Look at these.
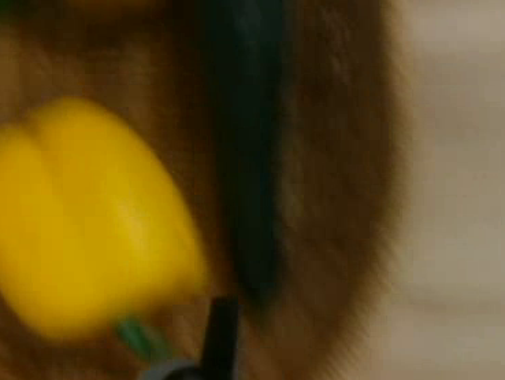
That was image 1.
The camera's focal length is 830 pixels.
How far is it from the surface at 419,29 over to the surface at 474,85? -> 3.4 cm.
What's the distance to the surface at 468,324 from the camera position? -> 34.4 cm.
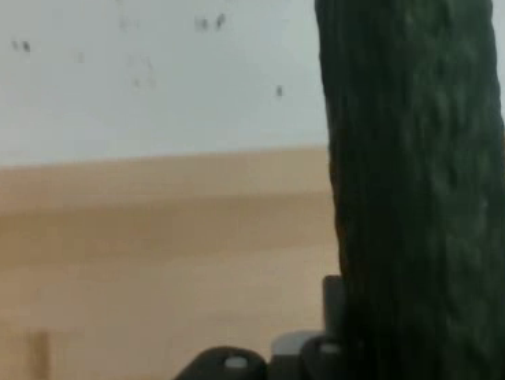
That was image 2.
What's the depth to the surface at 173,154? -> 37.2 cm.
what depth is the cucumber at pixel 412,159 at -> 12.9 cm.
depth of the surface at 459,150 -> 12.9 cm.
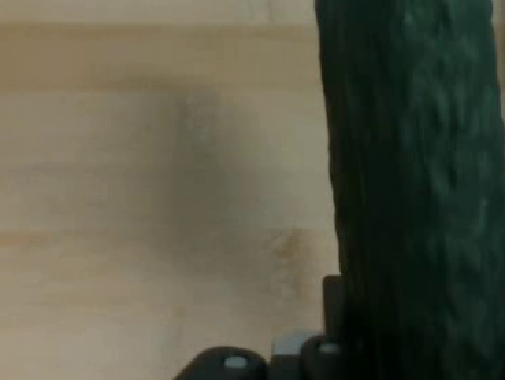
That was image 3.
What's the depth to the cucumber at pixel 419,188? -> 12.7 cm.
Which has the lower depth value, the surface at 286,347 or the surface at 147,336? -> The surface at 286,347.
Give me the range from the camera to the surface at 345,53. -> 13.2 cm.
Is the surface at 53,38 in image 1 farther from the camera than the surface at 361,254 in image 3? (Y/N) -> Y.
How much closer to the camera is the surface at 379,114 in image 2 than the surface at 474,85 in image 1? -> 22.0 cm.
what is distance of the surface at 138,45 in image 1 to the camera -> 33.8 cm.
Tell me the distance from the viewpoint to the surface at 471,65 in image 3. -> 12.7 cm.
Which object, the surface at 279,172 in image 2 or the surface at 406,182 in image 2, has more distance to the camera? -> The surface at 279,172 in image 2.
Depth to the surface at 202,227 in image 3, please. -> 27.2 cm.
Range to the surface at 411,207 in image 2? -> 13.0 cm.
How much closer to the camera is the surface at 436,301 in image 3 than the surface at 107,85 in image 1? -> 21.2 cm.
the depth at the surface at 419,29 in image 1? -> 35.7 cm.
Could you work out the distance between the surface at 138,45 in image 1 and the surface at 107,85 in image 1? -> 2.1 cm.
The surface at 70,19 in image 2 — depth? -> 38.8 cm.
